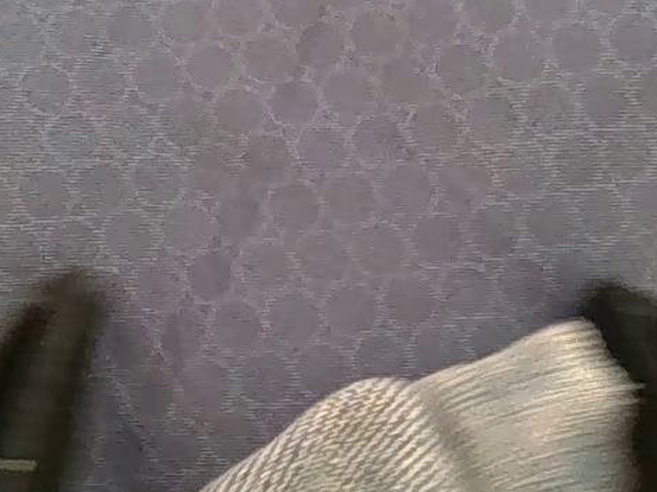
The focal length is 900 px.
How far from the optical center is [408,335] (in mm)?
125

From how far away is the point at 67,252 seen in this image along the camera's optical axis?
0.415 ft

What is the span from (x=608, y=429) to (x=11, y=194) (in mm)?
88

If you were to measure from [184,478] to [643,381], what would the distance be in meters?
0.062

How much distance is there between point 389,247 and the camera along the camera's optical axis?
127 mm

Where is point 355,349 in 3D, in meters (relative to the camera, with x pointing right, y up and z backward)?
(0.003, -0.015, -0.125)

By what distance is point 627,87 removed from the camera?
0.131 metres

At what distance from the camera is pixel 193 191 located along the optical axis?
5.06 inches

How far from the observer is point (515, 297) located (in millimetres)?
126

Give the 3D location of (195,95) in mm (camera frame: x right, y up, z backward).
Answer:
(-20, 22, -131)

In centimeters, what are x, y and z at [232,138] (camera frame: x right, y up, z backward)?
(-1.4, 1.6, -13.0)

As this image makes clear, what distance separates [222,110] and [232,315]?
3.0 cm

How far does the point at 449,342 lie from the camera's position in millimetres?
125

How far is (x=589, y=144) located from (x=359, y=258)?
0.119 ft

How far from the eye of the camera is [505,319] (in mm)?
126

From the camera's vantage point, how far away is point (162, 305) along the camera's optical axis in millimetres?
125

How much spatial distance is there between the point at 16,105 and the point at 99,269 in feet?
0.093

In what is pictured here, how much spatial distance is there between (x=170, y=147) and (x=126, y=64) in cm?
1.5
